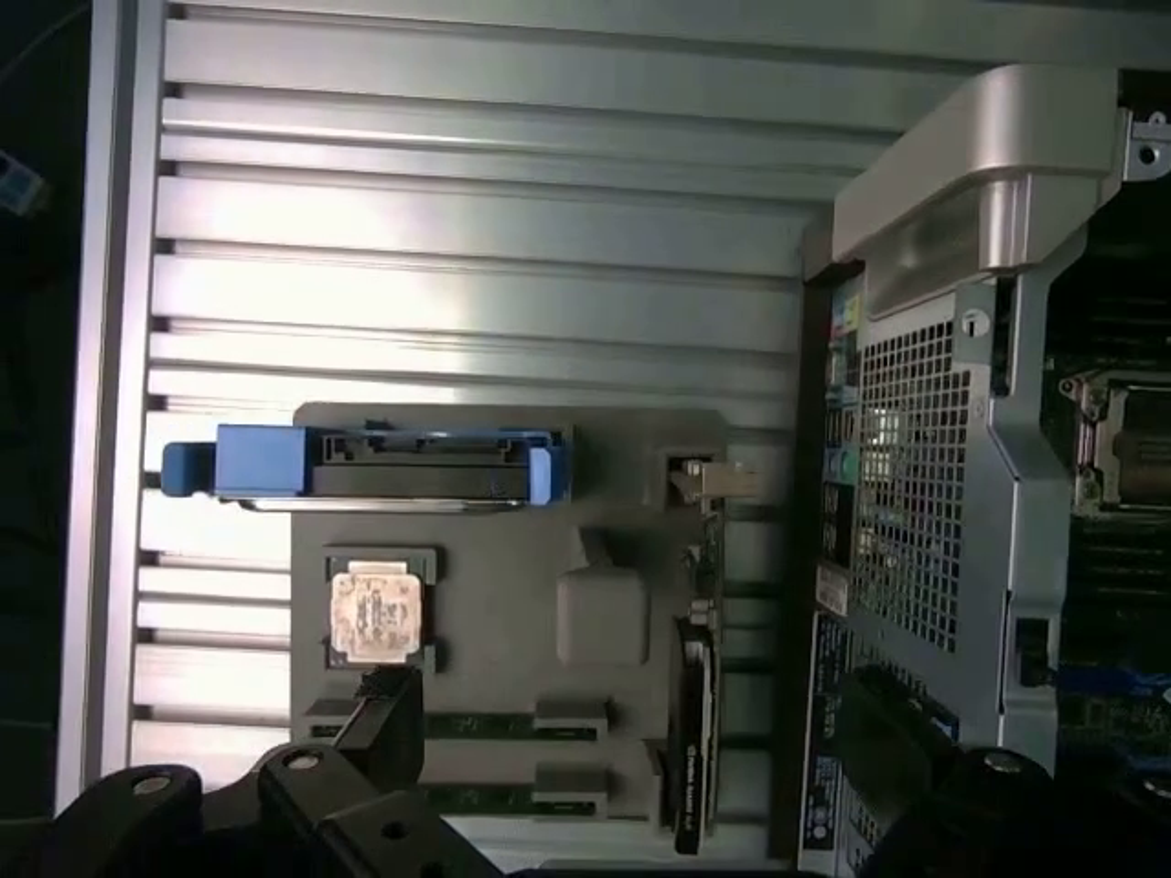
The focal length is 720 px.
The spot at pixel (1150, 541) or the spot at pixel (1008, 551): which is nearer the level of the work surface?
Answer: the spot at pixel (1150, 541)
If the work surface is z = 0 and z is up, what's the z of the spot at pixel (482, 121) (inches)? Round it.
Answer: 0 inches
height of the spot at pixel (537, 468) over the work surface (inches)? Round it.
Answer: 6 inches
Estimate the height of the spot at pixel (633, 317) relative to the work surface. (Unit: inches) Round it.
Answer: 0 inches
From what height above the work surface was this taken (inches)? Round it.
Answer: 14 inches
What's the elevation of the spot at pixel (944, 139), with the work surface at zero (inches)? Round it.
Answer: 6 inches
